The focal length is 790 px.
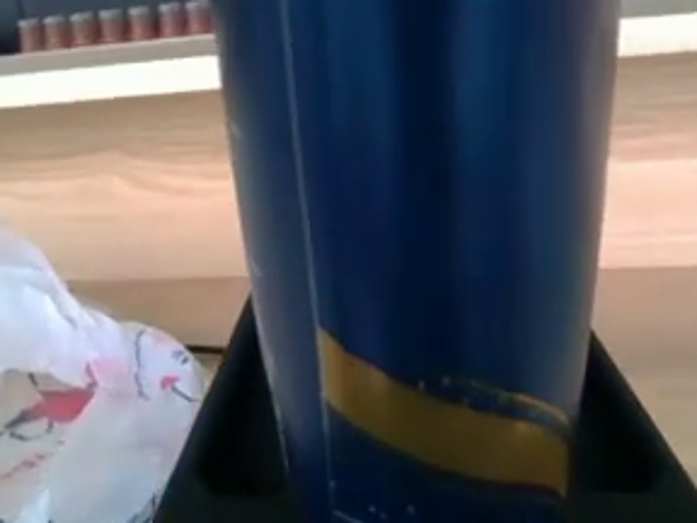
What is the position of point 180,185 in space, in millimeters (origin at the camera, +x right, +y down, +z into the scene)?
(-114, -51, 538)

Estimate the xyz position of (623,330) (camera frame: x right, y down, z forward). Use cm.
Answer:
(14.3, 3.6, 41.2)

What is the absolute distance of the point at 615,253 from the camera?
19.24 inches

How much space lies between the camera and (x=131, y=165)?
539 millimetres

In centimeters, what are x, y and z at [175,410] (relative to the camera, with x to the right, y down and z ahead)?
(-7.9, 6.8, 35.7)

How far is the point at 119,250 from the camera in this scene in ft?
1.884

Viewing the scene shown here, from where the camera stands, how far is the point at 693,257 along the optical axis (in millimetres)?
480

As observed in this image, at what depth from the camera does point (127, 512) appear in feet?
0.973

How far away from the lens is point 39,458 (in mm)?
358

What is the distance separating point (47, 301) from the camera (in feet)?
1.320

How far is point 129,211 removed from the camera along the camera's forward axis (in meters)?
0.556

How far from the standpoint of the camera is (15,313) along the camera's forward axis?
0.386 meters
